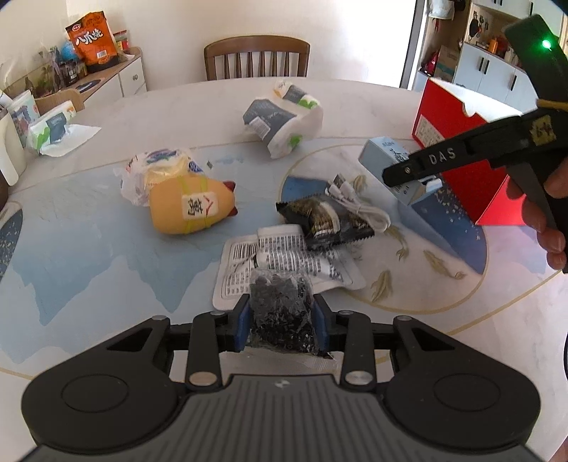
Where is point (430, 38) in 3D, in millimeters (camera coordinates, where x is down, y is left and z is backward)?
(-2183, -1642, -1957)

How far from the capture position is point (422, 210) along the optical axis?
267 mm

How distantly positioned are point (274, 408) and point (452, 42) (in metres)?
3.153

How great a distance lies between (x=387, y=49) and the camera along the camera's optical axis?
100.9 centimetres

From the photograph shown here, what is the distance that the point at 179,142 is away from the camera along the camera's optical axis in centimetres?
33.6

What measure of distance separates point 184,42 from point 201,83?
0.656 m

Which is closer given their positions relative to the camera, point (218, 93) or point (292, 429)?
point (292, 429)

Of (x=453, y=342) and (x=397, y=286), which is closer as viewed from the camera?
(x=453, y=342)

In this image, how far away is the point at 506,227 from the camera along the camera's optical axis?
0.260 meters

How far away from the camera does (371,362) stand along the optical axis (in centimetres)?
6.6

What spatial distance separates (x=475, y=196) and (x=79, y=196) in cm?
49.0

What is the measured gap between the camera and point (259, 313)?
13.7 centimetres

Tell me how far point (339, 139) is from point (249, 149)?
0.423ft

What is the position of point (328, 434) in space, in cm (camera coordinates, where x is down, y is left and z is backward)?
(4.0, -0.9, -4.2)

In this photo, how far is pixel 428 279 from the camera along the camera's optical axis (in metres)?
0.210

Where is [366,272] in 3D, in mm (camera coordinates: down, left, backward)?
(30, -71, -213)

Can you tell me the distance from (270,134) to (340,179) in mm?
92

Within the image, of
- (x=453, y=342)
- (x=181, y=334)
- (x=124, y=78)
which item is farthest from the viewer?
(x=124, y=78)

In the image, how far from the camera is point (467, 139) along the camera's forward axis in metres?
0.125

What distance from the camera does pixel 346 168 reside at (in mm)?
308

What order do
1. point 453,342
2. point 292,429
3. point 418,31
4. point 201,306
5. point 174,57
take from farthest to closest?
point 418,31
point 174,57
point 201,306
point 453,342
point 292,429

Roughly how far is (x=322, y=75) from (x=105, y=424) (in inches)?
53.98

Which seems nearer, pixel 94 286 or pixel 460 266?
pixel 94 286
